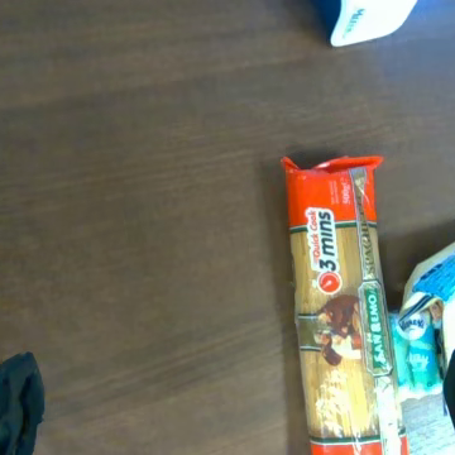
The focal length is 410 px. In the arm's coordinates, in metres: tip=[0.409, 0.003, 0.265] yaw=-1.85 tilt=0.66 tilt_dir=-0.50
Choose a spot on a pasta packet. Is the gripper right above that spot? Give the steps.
Pasta packet: at (348, 303)
Spot straight below the gripper: (191, 322)
Gap right in the image ~ 0.132 m
Gap up in the image ~ 0.017 m
Image right, in the arm's axes = (cos(yaw), sin(yaw)) = (cos(-1.85), sin(-1.85)) = (-0.276, -0.961)
Image up, in the arm's axes = (-sin(yaw), cos(yaw)) = (0.961, -0.276)
Move = gap right * image right + gap up * image up = 0.132 * (-0.276, -0.961) + 0.017 * (0.961, -0.276) = (-0.020, -0.132) m
Goal = tip + move = (0.409, 0.003) + (-0.020, -0.132) = (0.389, -0.129) m
Distance to move = sqrt((-0.020)**2 + (-0.132)**2) = 0.134 m
Lined up (within 0.02 m)? 0.134 >= 0.02, so no
